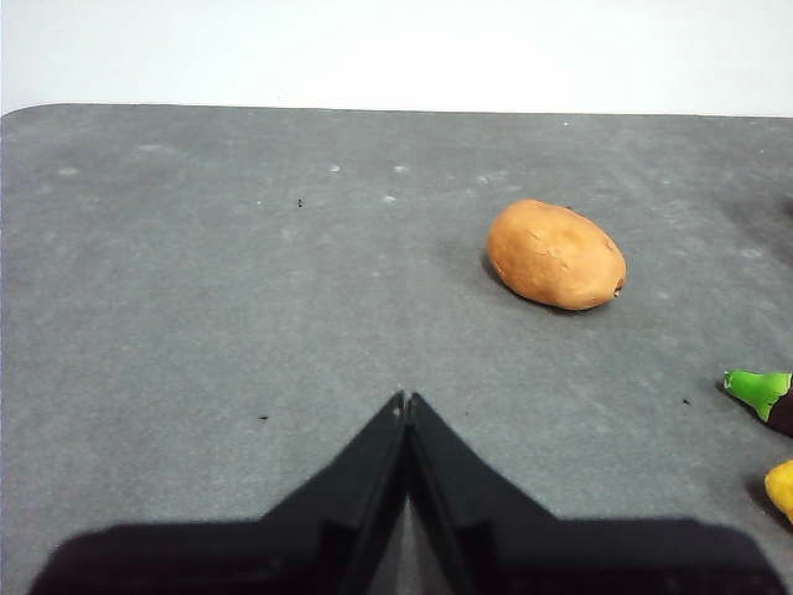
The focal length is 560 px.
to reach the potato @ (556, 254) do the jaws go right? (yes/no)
Yes.
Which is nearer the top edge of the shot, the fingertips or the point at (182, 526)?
The fingertips.
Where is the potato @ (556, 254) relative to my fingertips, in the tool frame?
9.0 cm right, 2.2 cm down and 21.0 cm forward.
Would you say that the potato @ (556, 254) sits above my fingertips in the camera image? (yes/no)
Yes.
